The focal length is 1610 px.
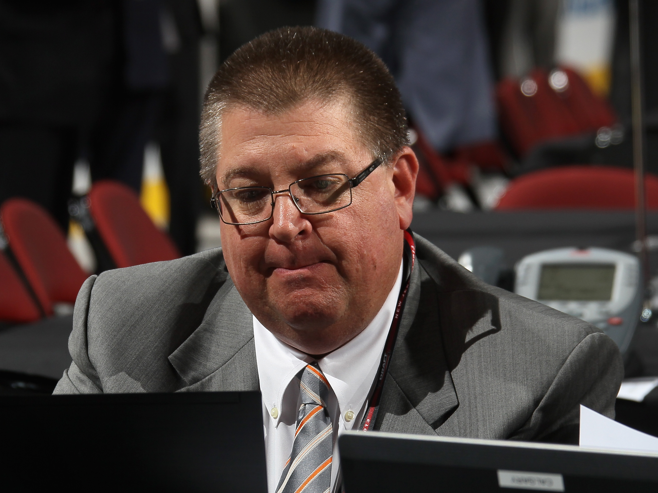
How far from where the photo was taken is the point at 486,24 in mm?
18700

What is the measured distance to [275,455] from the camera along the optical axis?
2.38 m

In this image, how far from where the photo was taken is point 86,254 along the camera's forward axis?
1220cm

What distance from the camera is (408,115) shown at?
1027cm

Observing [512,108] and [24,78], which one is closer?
[24,78]

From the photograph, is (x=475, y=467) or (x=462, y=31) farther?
(x=462, y=31)

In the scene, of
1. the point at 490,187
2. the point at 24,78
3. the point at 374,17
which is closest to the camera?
the point at 24,78

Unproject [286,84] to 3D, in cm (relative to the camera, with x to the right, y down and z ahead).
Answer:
(-6, -23, 226)

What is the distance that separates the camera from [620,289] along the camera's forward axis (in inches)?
133

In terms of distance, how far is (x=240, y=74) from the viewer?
2.32 metres

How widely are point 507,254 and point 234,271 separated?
75.1 inches

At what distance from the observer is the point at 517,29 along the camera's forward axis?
19.6 meters

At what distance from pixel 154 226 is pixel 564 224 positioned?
2.13 m

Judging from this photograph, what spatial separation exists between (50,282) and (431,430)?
3.63 metres

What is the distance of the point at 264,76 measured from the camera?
228cm

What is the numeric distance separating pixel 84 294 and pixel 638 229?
1885 mm

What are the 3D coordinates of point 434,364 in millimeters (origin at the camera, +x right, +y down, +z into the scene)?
(160, 178, 2437)

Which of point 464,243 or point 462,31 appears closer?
point 464,243

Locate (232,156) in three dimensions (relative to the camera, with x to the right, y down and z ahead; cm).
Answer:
(-14, -13, 229)

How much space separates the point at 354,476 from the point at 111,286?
126 centimetres

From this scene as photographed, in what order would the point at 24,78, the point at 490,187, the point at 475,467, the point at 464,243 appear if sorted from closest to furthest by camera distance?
the point at 475,467 → the point at 464,243 → the point at 24,78 → the point at 490,187

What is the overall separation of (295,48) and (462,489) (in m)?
1.00

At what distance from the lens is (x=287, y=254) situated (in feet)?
7.21
